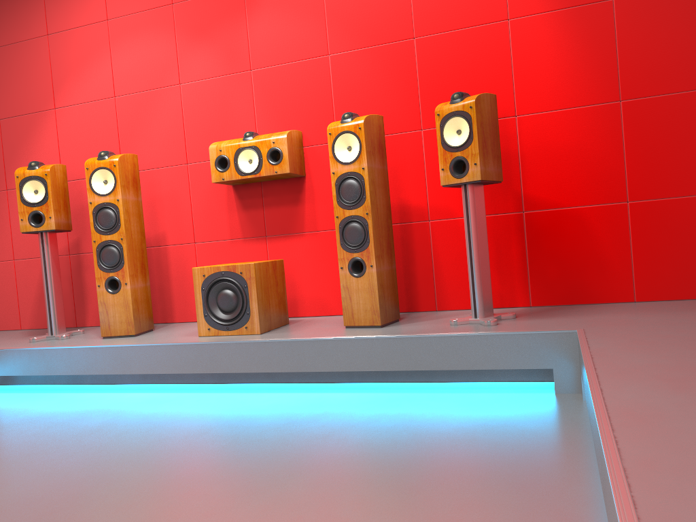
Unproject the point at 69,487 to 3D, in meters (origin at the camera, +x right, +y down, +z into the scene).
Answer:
(-0.84, 0.69, 1.83)

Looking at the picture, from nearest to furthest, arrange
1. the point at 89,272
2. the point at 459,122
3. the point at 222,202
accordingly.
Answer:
the point at 459,122
the point at 222,202
the point at 89,272

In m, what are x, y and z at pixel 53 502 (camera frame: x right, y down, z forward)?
(-0.84, 0.69, 1.72)

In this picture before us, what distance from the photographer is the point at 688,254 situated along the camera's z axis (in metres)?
2.92

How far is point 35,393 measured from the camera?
328cm

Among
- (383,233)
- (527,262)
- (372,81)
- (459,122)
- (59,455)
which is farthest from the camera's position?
(372,81)

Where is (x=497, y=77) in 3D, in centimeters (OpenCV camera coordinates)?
(78, -96, 316)

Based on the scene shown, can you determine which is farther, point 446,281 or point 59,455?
point 446,281

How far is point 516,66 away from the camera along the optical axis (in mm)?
3127

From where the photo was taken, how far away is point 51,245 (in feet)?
11.8

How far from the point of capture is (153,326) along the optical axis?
356cm

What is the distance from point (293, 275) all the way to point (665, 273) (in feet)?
6.52

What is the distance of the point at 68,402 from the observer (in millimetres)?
2997

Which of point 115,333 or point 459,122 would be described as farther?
point 115,333

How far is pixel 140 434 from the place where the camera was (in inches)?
91.5

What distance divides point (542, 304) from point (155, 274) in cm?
240

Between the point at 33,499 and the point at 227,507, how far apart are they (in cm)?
63

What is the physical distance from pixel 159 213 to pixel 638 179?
2.80 meters

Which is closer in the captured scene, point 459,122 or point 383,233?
point 459,122

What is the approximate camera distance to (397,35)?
131 inches

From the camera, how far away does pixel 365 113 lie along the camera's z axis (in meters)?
3.40

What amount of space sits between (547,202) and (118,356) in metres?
2.34

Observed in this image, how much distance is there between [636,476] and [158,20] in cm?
378
